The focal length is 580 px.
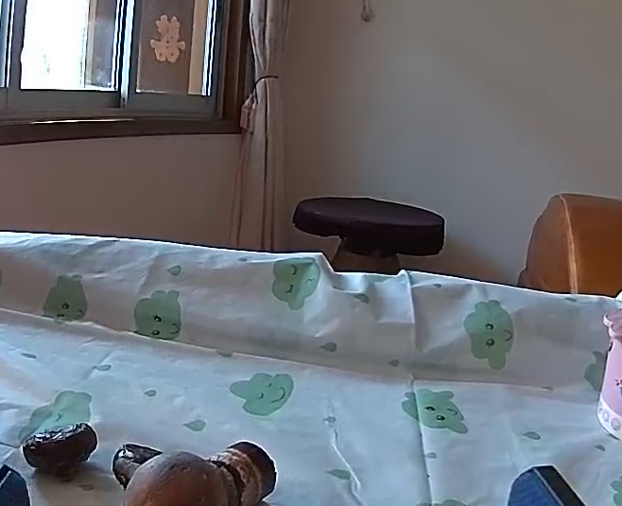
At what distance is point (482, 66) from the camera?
2400 millimetres

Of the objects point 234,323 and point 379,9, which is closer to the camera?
point 234,323

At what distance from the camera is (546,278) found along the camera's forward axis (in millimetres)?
1555

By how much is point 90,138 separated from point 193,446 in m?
1.59

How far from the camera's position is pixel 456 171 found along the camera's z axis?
8.266 ft

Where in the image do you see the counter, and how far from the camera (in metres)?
[449, 368], 0.467 metres

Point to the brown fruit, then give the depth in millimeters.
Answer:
[178, 498], 226 millimeters

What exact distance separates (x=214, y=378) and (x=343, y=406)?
0.10 m

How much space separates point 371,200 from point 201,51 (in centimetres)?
97.9

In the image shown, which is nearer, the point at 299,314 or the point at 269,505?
the point at 269,505

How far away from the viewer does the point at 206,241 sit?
7.945 ft

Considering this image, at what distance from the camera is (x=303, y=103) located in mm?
2715

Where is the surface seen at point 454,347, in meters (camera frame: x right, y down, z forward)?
(0.121, 0.078, 0.472)

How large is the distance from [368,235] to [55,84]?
48.46 inches

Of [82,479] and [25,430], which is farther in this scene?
[25,430]

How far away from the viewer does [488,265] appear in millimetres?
2530

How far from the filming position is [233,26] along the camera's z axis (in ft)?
7.88

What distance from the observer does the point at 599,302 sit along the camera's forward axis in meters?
0.52

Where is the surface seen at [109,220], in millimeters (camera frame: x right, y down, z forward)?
(-674, -115, 1867)
